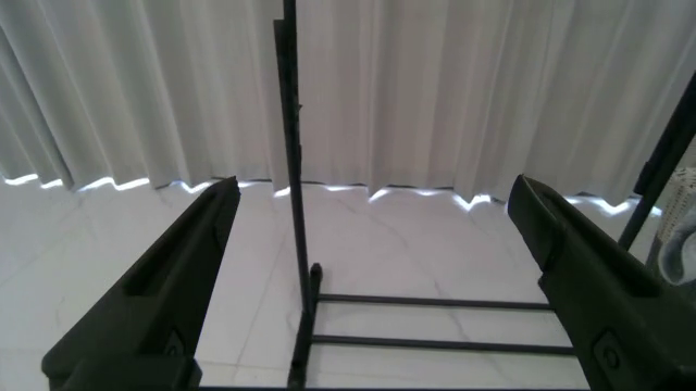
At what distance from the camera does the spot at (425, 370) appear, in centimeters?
approx. 84.8 cm
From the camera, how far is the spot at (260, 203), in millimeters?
approx. 1472 mm
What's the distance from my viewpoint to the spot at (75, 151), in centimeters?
approx. 148.2 cm
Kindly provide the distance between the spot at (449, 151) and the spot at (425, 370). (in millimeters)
approx. 906 mm
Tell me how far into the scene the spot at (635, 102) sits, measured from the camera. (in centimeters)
approx. 126.8 cm
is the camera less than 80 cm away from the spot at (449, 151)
no
